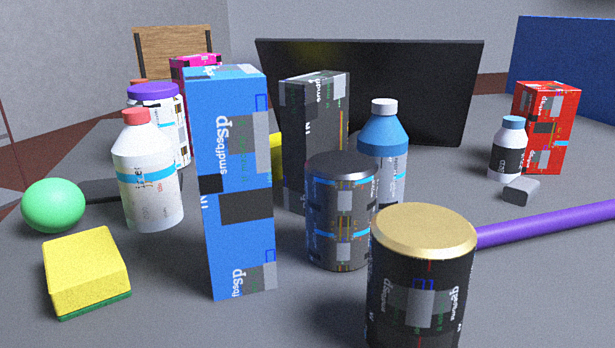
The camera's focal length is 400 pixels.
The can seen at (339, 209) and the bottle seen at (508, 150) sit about 13.5 inches from each other.
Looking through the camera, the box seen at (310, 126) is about 18.7 inches away.
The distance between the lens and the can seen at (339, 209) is 14.9 inches.
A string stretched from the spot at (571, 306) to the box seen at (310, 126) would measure 12.4 inches.
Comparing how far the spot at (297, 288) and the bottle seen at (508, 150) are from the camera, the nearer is the spot at (297, 288).
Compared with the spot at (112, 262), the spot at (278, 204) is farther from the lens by 7.0 inches.
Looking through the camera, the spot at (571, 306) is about 14.3 inches away.
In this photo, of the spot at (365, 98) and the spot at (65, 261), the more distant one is the spot at (365, 98).
